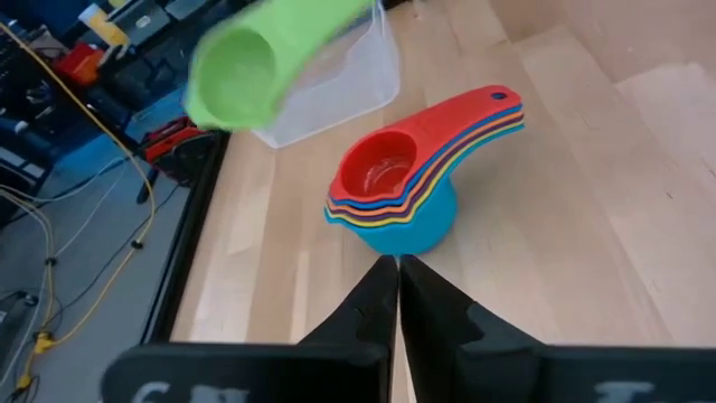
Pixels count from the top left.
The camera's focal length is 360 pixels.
From the end effector fingertips to the red cup at pixel column 380, row 168 it is 17.6 cm.
